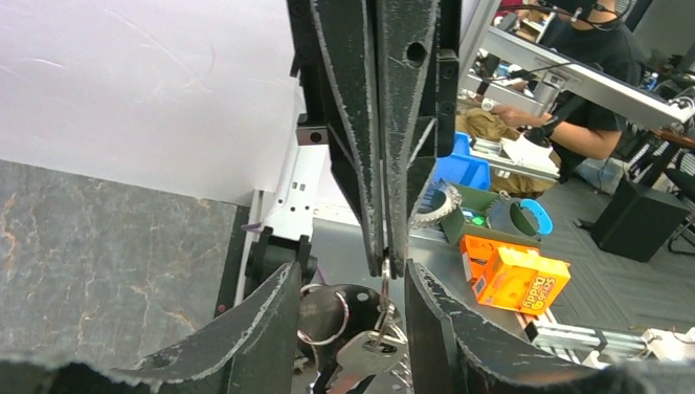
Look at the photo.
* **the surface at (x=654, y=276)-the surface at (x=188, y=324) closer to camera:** The surface at (x=188, y=324).
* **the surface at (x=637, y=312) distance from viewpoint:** 2.36 meters.
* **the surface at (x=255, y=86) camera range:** 0.79 meters.
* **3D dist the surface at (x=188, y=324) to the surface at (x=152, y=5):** 0.48 meters.
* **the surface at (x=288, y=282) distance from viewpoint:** 0.12 meters.
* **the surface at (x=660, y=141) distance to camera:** 3.40 meters.
